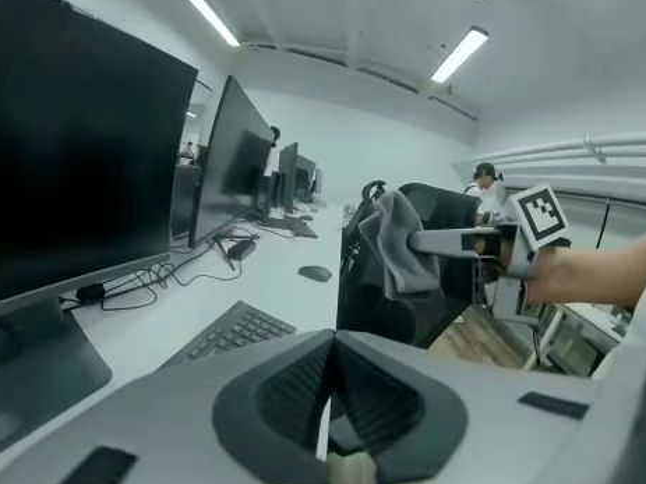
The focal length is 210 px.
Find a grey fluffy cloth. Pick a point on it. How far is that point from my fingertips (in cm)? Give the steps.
Where the fingertips would meet: pixel (344, 326), depth: about 11.0 cm
Grey fluffy cloth: pixel (412, 272), depth: about 24.7 cm
Forward = object depth - fingertip depth = 24.7 - 11.0 = 13.7 cm
Right of the fingertips: about 9.3 cm
Down from the fingertips: about -0.1 cm
Distance = sqrt(forward^2 + right^2 + down^2) = sqrt(13.7^2 + 9.3^2 + (-0.1)^2) = 16.6 cm
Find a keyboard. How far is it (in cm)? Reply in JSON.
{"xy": [240, 327], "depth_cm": 33.5}
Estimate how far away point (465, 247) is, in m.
0.210
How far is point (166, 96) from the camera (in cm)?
22.1
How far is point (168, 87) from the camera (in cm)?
21.7
